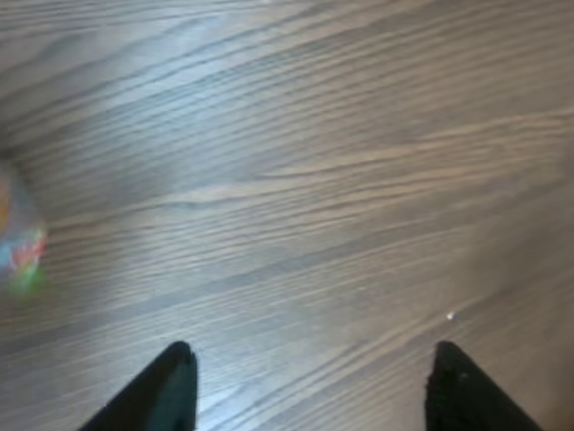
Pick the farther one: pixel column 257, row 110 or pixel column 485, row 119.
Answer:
pixel column 485, row 119
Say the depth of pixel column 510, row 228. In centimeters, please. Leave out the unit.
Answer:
47.5
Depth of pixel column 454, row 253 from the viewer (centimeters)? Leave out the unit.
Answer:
45.9
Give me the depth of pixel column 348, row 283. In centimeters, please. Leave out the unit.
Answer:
42.8
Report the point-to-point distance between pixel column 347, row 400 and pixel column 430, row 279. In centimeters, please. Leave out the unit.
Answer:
13.1
